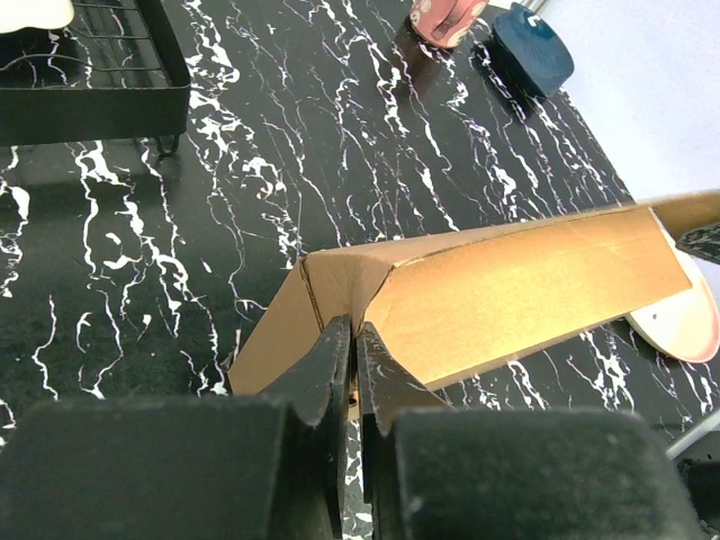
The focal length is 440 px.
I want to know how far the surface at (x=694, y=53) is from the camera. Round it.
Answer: 63 cm from the camera.
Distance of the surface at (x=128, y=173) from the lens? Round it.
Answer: Estimated at 35 cm.
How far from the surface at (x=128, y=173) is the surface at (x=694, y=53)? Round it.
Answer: About 76 cm, straight-line.
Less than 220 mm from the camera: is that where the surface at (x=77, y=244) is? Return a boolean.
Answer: False
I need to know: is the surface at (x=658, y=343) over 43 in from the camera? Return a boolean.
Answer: False
